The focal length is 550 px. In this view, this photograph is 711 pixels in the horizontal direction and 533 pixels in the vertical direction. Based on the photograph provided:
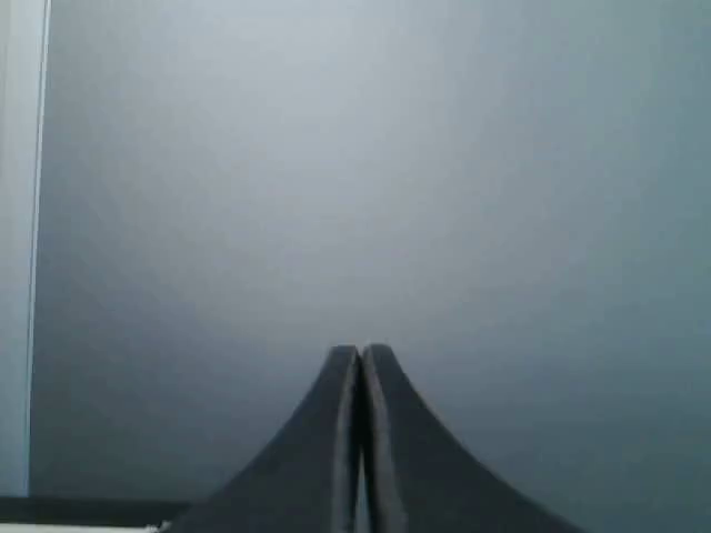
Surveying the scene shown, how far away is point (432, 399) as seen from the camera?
3.524 feet

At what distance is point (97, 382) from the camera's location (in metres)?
1.052

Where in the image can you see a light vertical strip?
(17, 244)

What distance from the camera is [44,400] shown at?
1.049 metres

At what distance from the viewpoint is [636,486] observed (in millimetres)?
1140
